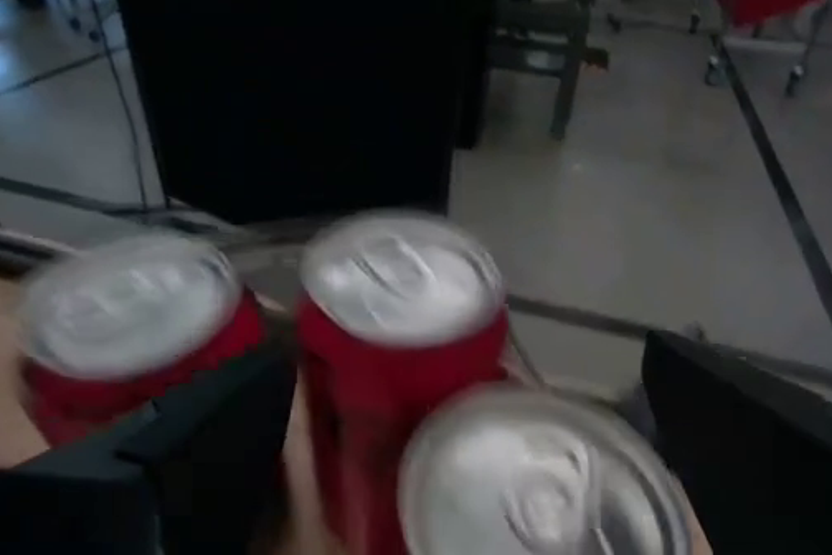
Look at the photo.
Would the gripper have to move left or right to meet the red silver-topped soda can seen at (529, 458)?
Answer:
Right.
